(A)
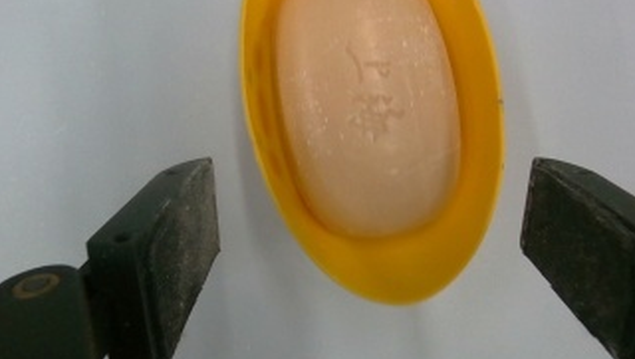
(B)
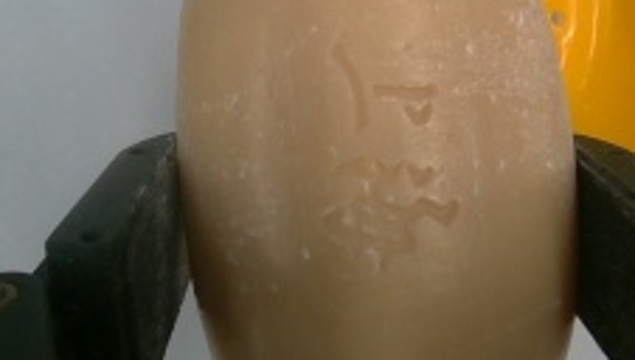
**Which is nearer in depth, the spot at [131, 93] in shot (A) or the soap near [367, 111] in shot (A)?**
The closer one is the soap near [367, 111] in shot (A).

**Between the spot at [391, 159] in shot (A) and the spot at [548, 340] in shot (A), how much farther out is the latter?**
It's 3.7 centimetres farther away.

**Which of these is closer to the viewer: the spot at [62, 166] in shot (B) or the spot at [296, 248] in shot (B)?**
The spot at [296, 248] in shot (B) is the nearer one.

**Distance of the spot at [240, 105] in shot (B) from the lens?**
8.1 centimetres.

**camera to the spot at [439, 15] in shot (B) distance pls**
Somewhere near 7.9 centimetres.

